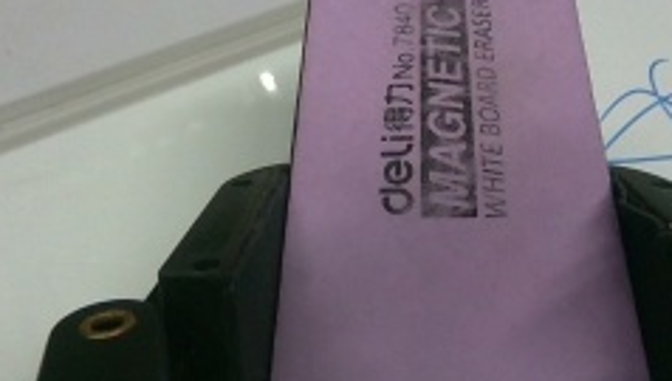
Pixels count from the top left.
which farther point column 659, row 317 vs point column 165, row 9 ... point column 165, row 9
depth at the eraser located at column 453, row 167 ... 8.8 cm
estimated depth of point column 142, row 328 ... 6.4 cm
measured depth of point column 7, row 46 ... 21.7 cm
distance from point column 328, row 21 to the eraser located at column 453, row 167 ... 3.5 cm
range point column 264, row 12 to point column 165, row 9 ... 4.0 cm
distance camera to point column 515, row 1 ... 10.2 cm
